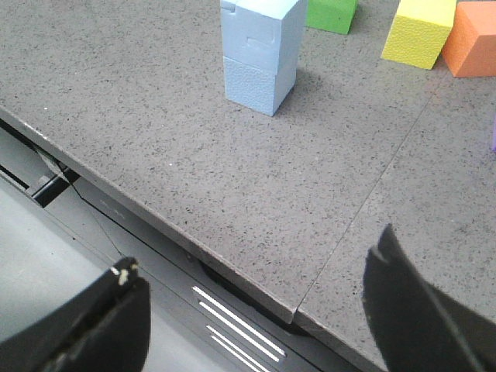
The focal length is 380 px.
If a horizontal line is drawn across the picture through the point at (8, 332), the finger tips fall above it.
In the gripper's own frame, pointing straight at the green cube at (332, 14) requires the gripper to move up.
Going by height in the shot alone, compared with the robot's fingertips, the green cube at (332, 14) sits higher.
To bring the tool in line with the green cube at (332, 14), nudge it right.
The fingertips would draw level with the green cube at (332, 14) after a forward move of 0.425 m.
